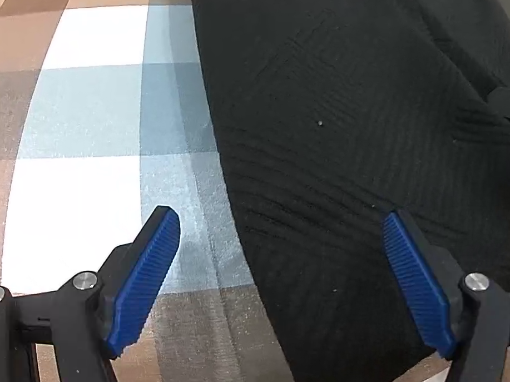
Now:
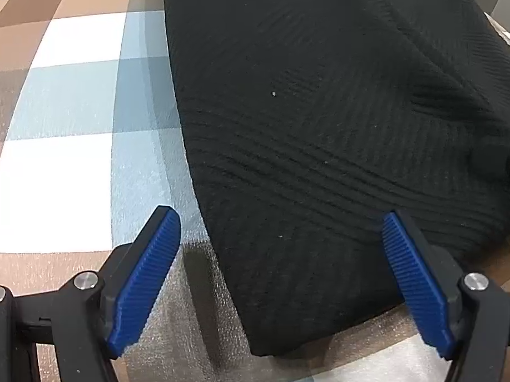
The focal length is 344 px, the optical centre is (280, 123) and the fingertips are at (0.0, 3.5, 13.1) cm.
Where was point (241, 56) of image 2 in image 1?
[281, 72]
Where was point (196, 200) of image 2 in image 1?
[240, 244]
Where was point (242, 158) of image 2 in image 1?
[291, 204]
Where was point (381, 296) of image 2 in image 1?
[408, 333]
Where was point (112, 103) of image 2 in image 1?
[136, 119]
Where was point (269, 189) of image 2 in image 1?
[318, 238]
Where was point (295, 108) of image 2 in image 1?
[339, 142]
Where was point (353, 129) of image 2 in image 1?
[397, 166]
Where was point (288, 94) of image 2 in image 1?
[332, 123]
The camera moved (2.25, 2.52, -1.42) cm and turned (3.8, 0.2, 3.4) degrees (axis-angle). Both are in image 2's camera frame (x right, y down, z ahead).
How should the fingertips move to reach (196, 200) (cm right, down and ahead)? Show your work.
Match in image 1: (240, 244)
Lens distortion: small
Without the rotation = (240, 244) rotated by (-3.8, -0.2, -3.4) degrees = (246, 273)
Shift in y = 273 − 200 = 73 px
Pixels from centre = 273 − 123 = 150 px
Depth = (focal length × move down − pixels from centre × move ahead) / shift = (344 × 2.52 − 150 × (-1.42)) / 73 = (866.88 − (-213)) / 73 = 1079.88 / 73 = 14.8 cm
Right of the camera ≈ -3.8 cm
Down from the camera ≈ 3.4 cm
From the fingertips = (right, down, depth) − fingertips = (-3.8, 3.4, 14.8) − (0.0, 3.5, 13.1) = (-3.8, -0.1, 1.7) cm
Between the fingers? no
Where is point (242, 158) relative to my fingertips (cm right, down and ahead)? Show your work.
Match in image 1: (291, 204)
Lens distortion: small
Without the rotation = (291, 204) rotated by (-3.8, -0.2, -3.4) degrees = (296, 228)
Shift in y = 228 − 158 = 70 px
Pixels from centre = 228 − 123 = 105 px
Depth = (focal length × move down − pixels from centre × move ahead) / shift = (344 × 2.52 − 105 × (-1.42)) / 70 = (866.88 − (-149.1)) / 70 = 1015.98 / 70 = 14.5 cm
Right of the camera = (x − centre x) × depth / focal length = (242 − 280) × 14.5 / 344 = -1.6 cm
Down from the camera = (y − centre y) × depth / focal length = (158 − 123) × 14.5 / 344 = 1.5 cm
From the fingertips = (right, down, depth) − fingertips = (-1.6, 1.5, 14.5) − (0.0, 3.5, 13.1) = (-1.6, -2.0, 1.4) cm
Between the fingers? no
